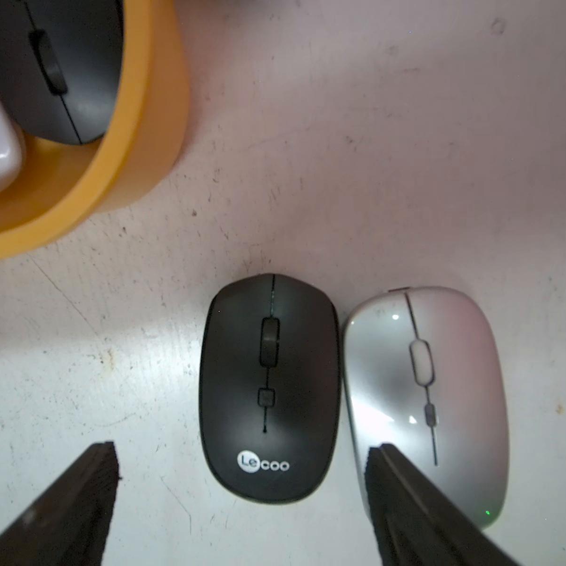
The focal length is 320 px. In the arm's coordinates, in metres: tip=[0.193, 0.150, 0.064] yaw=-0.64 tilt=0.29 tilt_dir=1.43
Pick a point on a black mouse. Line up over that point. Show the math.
Black mouse: at (269, 381)
Where the gripper would land: (262, 402)
Error right in the picture ≈ 0.002 m
Error up in the picture ≈ 0.007 m
Picture right, in the arm's axes = (cos(yaw), sin(yaw)) = (cos(-0.64), sin(-0.64)) = (0.802, -0.597)
Picture up, in the arm's axes = (-sin(yaw), cos(yaw)) = (0.597, 0.802)
Move = error right * picture right + error up * picture up = 0.002 * (0.802, -0.597) + 0.007 * (0.597, 0.802) = (0.006, 0.004) m
Target = tip + move = (0.193, 0.150) + (0.006, 0.004) = (0.199, 0.154) m
Length of the move = sqrt(0.006^2 + 0.004^2) = 0.007 m
Lined up before the move (within 0.02 m)? 0.007 < 0.02, so yes
